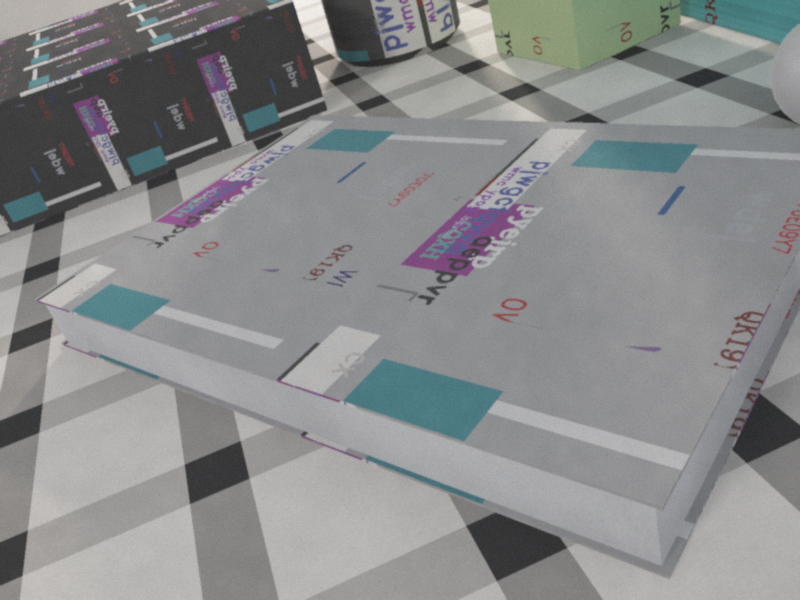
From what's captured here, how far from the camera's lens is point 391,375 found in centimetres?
18.5

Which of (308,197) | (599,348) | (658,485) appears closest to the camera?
(658,485)

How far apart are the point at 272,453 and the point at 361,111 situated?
0.248 meters

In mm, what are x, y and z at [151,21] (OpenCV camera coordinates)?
(-141, -158, 441)

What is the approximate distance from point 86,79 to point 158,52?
36mm

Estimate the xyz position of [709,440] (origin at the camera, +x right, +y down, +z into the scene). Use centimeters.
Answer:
(6.4, 2.9, 16.0)

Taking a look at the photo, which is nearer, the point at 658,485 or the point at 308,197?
the point at 658,485

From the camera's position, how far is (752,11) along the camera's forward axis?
353 millimetres

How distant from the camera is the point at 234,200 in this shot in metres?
0.298

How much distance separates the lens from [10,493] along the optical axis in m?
0.218

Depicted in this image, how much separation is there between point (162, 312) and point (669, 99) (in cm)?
22.2

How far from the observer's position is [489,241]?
8.86 inches

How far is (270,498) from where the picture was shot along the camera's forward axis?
0.191 m

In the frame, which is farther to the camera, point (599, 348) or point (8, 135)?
point (8, 135)

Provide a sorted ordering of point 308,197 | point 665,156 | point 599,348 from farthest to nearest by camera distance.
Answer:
point 308,197 → point 665,156 → point 599,348

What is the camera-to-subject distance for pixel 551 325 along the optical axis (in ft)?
0.609

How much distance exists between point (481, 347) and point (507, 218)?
61 millimetres

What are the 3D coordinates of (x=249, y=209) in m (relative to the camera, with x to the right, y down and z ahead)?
(-0.056, -0.033, 0.287)

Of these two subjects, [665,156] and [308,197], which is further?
[308,197]

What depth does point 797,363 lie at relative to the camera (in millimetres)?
184

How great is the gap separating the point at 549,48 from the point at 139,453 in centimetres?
28.2

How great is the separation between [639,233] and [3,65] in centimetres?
39.0

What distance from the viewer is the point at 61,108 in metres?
0.373
